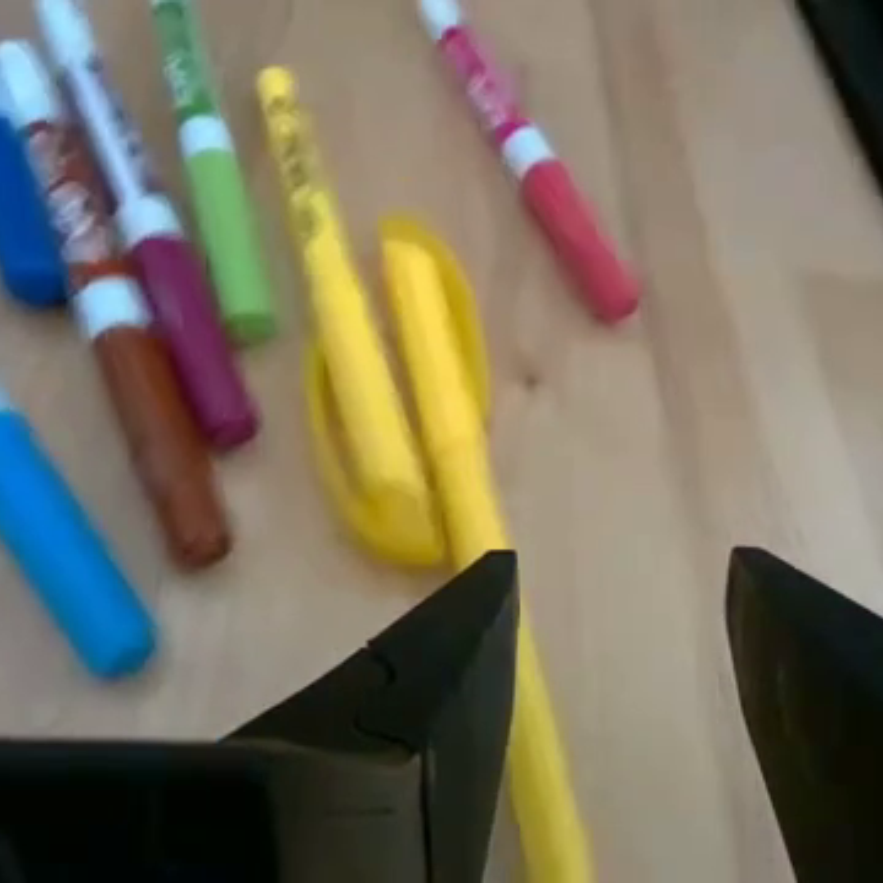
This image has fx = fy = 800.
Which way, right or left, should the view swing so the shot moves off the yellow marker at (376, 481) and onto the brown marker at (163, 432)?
left
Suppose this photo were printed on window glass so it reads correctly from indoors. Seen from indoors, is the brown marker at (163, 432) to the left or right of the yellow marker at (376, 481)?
left
